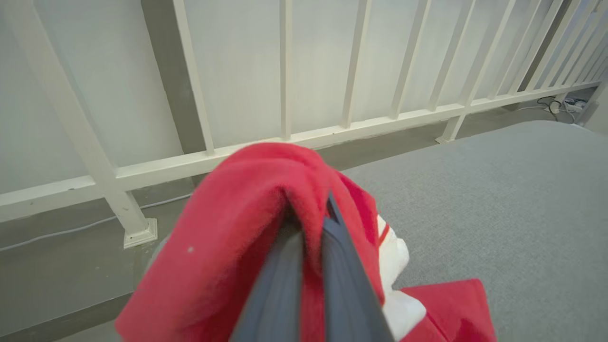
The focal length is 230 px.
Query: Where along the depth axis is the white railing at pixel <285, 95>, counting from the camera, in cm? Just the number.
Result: 53.4
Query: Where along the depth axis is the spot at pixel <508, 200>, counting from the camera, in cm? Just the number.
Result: 30.4
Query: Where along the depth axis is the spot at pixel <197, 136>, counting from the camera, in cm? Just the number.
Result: 67.6
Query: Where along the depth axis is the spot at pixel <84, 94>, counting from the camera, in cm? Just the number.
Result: 54.9
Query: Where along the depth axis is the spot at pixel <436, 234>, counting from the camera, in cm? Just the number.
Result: 25.8
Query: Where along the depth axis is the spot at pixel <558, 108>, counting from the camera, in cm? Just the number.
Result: 134.4
